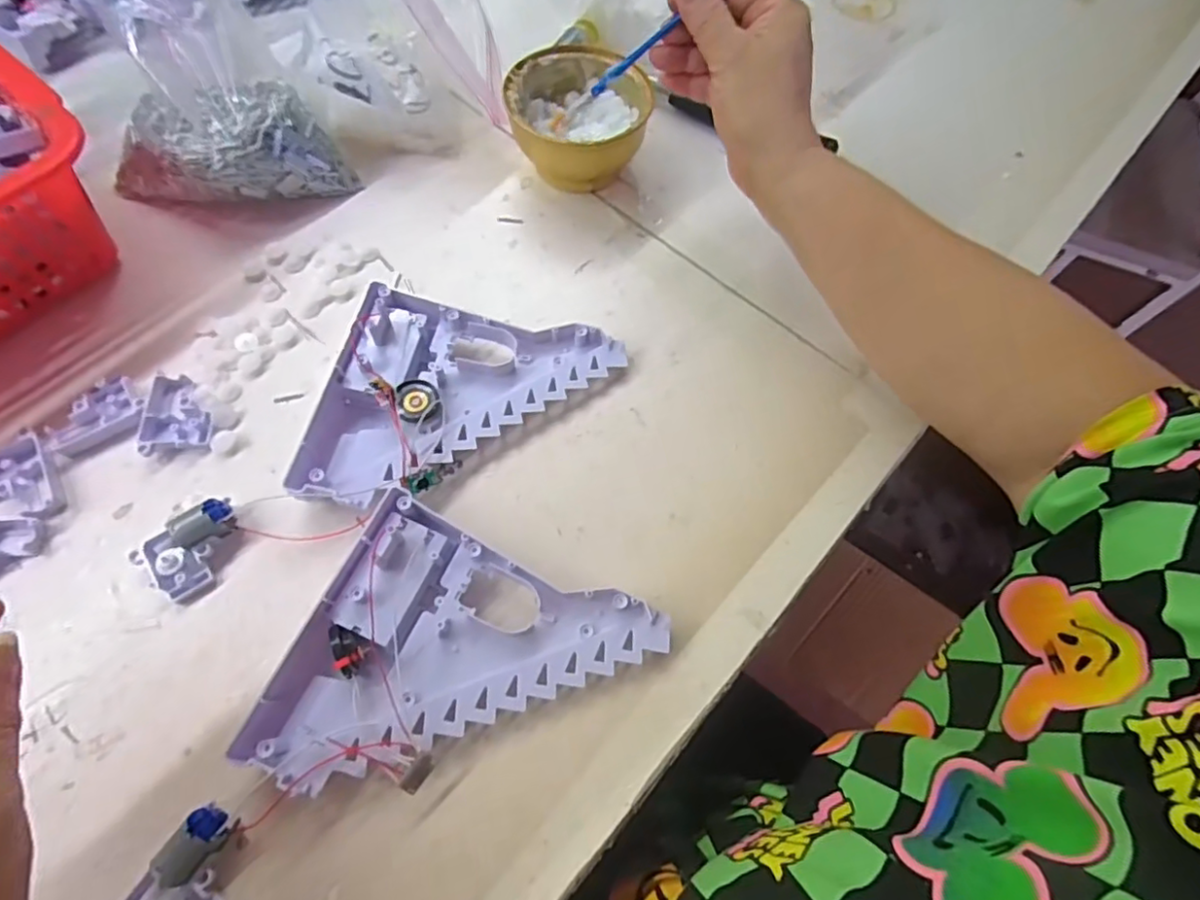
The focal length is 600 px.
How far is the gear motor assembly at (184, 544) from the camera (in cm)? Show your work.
Edges: (152, 582), (234, 511)
True span ≈ 5.6 cm
Span in the image = √((234 - 152)² + (582 - 511)²) = 108 px
Depth = focal length × true span / span in the image = 600 × 5.6 / 108 = 31.1 cm
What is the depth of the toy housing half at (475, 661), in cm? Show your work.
Edges: (445, 519), (282, 790)
True span ≈ 15.1 cm
Span in the image = √((445 - 282)² + (790 - 519)²) = 316 px
Depth = focal length × true span / span in the image = 600 × 15.1 / 316 = 28.7 cm
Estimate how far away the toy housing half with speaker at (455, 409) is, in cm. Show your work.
Edges: (331, 370), (625, 368)
True span ≈ 17.5 cm
Span in the image = √((625 - 331)² + (370 - 368)²) = 294 px
Depth = focal length × true span / span in the image = 600 × 17.5 / 294 = 35.7 cm
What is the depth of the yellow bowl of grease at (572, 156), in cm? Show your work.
Edges: (503, 100), (655, 100)
True span ≈ 10.9 cm
Span in the image = 655 - 503 = 152 px
Depth = focal length × true span / span in the image = 600 × 10.9 / 152 = 43.0 cm
